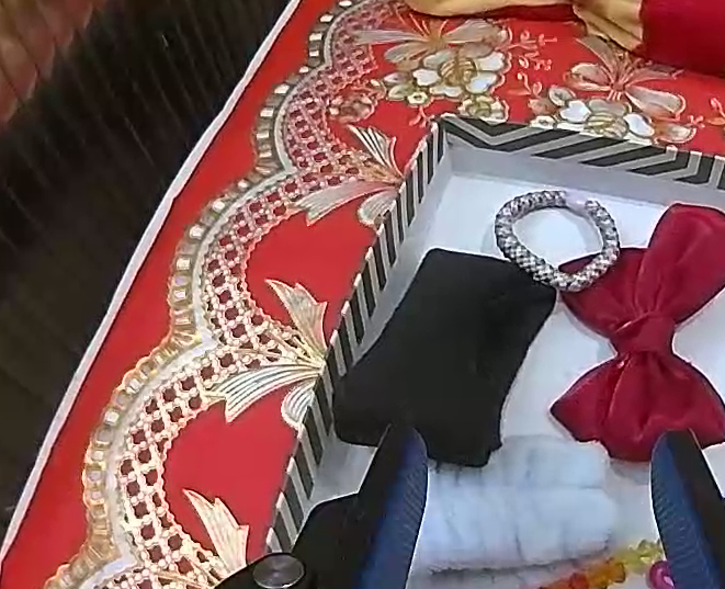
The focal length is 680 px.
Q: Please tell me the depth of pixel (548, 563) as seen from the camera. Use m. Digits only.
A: 0.199
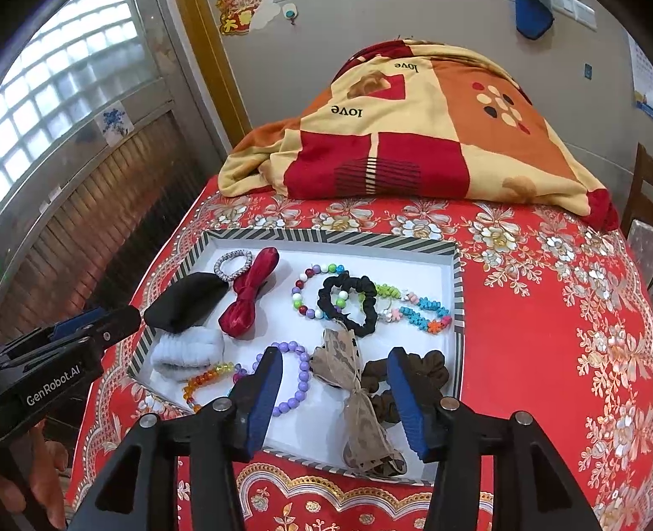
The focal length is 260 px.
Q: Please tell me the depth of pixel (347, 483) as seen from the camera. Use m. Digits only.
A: 0.154
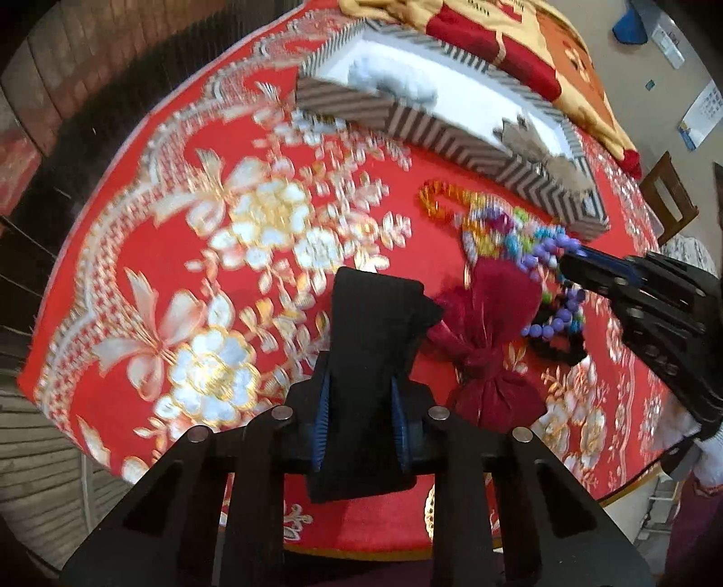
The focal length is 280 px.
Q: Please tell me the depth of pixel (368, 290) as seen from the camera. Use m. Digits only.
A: 0.123
